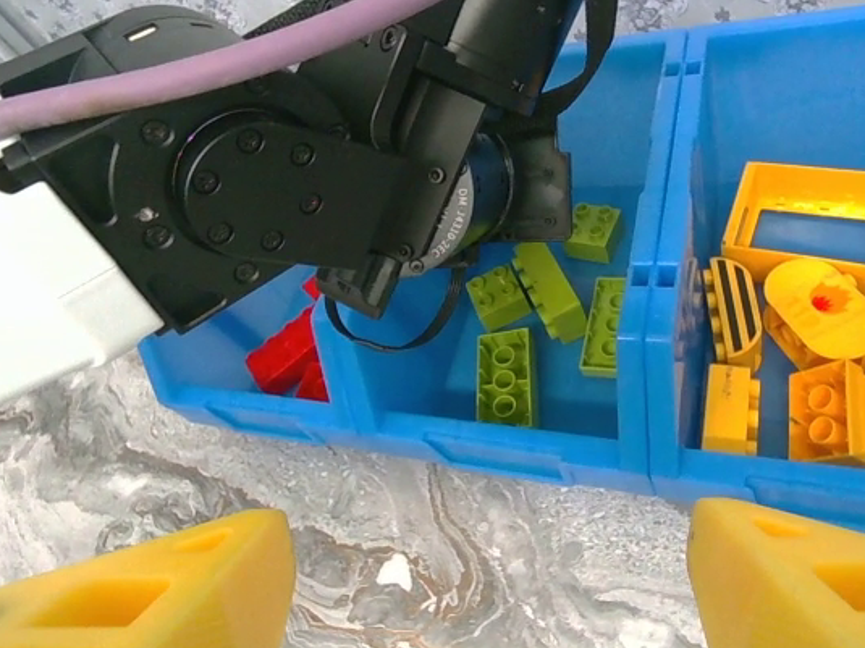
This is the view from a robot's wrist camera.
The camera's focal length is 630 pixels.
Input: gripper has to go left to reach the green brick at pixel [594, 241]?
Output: no
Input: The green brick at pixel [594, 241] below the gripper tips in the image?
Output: No.
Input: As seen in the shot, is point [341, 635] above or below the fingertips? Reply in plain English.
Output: Point [341, 635] appears below the fingertips in the shot.
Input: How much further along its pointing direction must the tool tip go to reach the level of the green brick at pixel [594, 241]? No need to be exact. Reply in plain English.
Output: About 31 centimetres, forward only.
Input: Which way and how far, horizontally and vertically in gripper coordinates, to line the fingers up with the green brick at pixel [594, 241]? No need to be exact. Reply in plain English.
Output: Go 7 centimetres right and 7 centimetres down.
